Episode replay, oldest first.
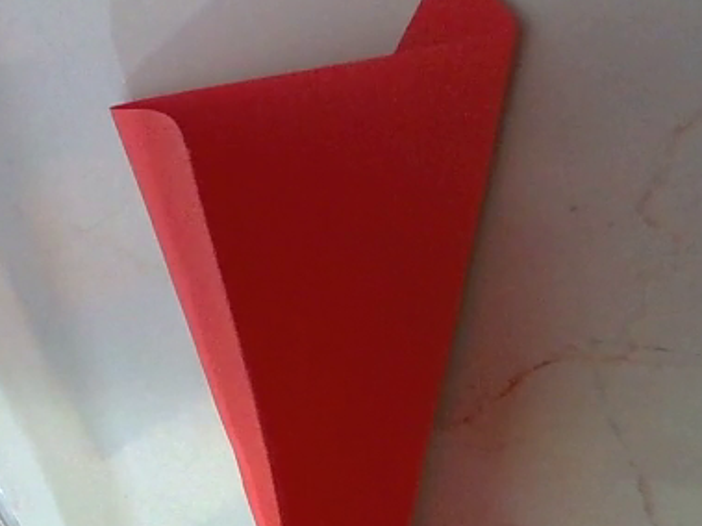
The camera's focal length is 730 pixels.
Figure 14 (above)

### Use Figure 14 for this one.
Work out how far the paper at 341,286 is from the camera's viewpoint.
3.3 inches

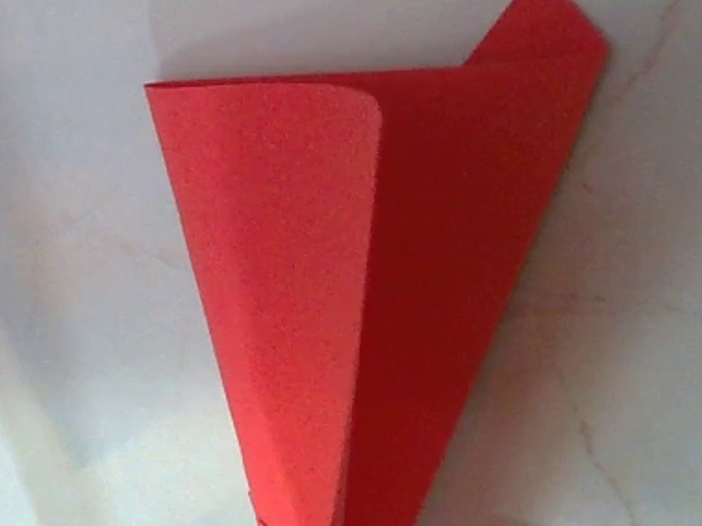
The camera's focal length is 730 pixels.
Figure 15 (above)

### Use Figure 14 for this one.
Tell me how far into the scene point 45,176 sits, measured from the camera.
7.1 inches

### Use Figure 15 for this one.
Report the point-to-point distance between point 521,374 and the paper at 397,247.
1.1 inches

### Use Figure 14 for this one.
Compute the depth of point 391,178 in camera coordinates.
3.1 inches

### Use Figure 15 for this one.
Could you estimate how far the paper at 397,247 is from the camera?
3.6 inches

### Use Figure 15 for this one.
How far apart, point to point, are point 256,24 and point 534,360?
2.5 inches

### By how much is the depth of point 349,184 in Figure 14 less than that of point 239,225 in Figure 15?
1.9 inches

